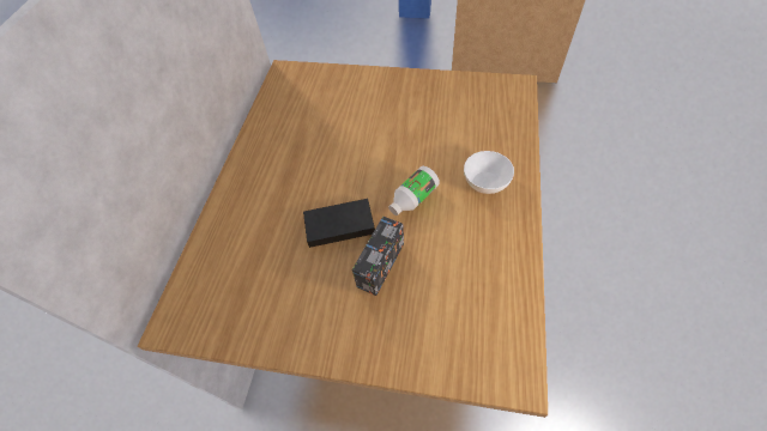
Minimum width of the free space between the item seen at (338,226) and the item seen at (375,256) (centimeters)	2.5 centimeters
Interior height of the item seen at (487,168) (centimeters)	5.2 centimeters
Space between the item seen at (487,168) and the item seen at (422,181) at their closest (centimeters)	6.4 centimeters
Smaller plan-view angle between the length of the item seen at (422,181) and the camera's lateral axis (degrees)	48 degrees
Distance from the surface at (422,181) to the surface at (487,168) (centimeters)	19.5 centimeters
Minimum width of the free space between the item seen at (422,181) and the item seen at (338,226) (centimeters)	4.4 centimeters
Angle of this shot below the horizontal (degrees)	57 degrees
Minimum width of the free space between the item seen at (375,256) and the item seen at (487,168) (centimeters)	21.5 centimeters
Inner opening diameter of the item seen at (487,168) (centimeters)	11.8 centimeters
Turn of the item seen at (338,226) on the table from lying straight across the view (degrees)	12 degrees
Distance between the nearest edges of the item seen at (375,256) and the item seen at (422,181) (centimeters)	5.2 centimeters
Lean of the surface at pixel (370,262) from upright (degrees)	90 degrees
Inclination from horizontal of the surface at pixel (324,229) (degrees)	0 degrees
